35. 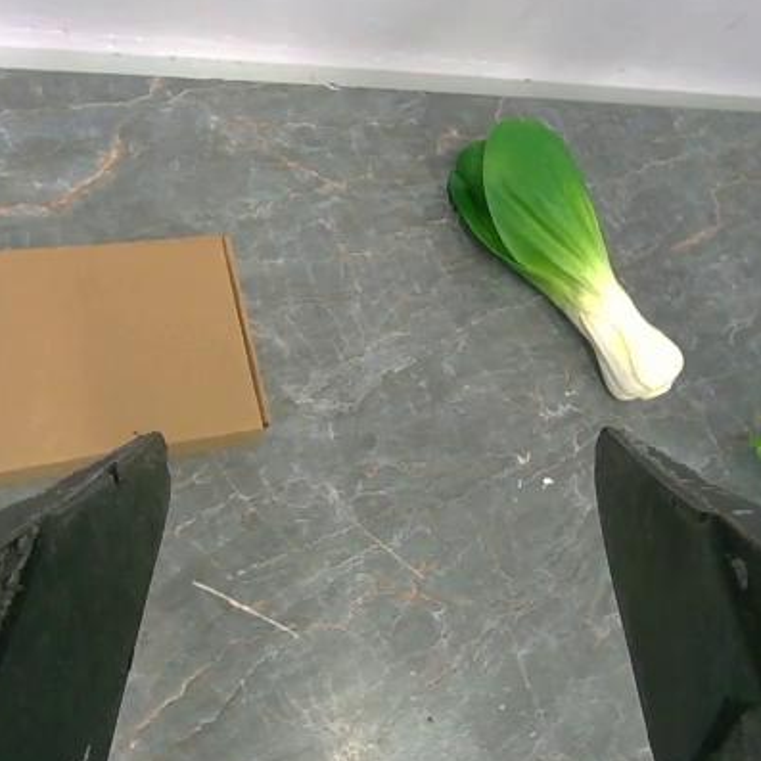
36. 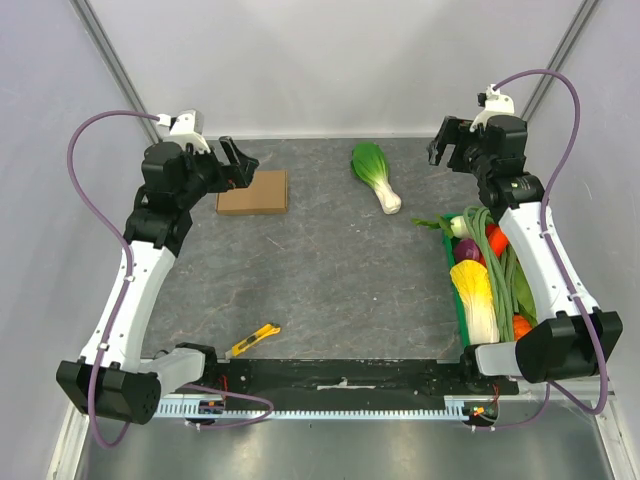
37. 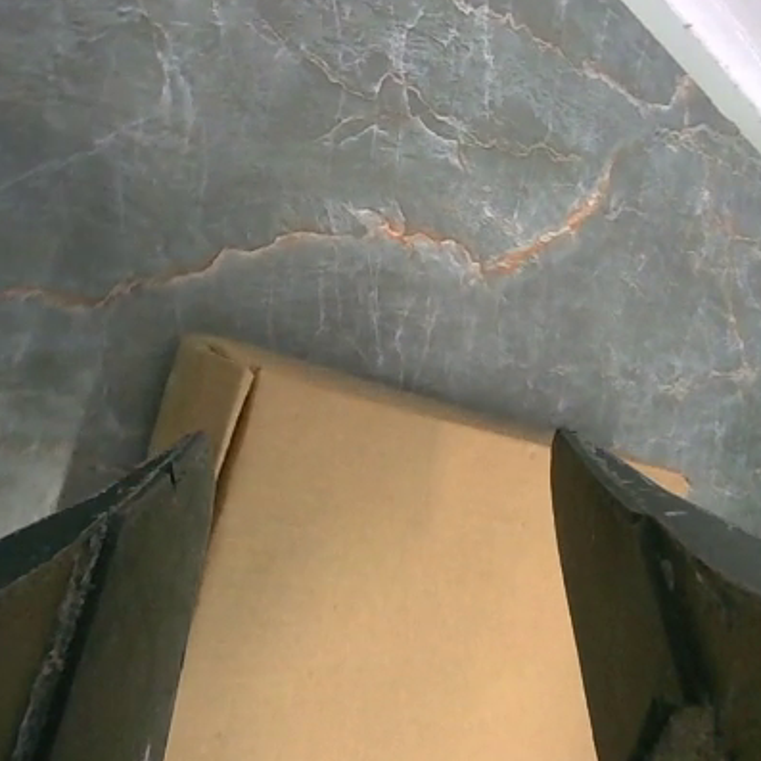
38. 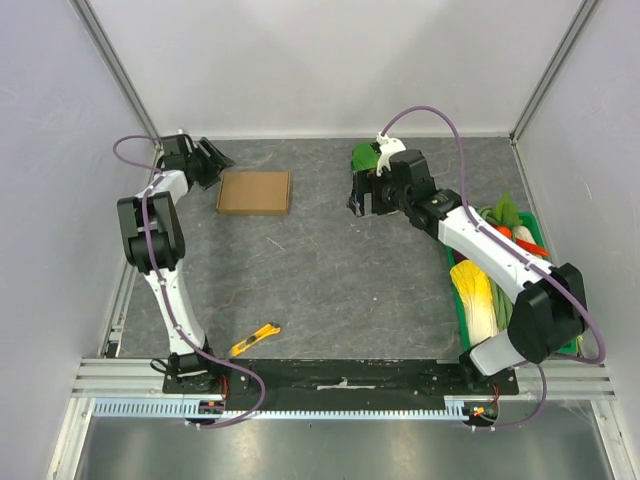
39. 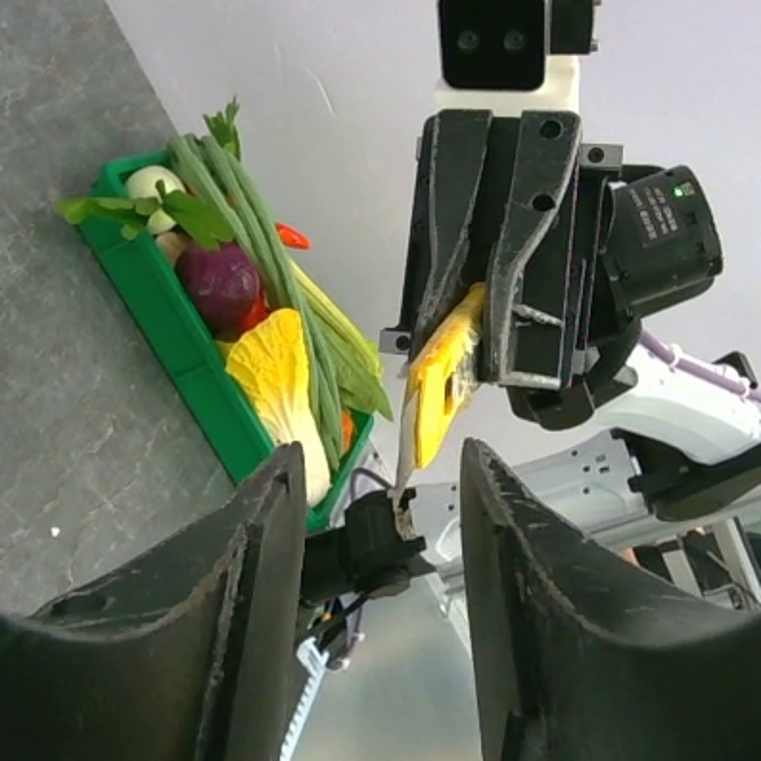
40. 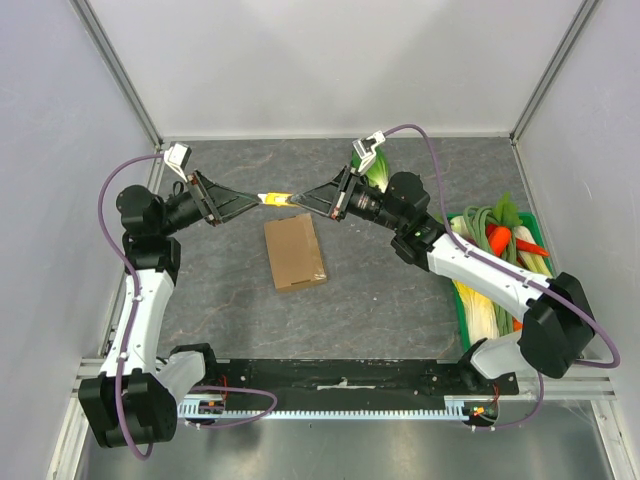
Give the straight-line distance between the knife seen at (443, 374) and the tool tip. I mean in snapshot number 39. It's 1.3 inches.
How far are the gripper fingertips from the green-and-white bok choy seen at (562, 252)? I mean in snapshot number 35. The gap is 17.4 inches.
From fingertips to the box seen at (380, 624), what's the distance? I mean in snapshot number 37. 2.4 inches from the fingertips.
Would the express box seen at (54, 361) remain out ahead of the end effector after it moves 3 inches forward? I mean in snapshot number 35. Yep.
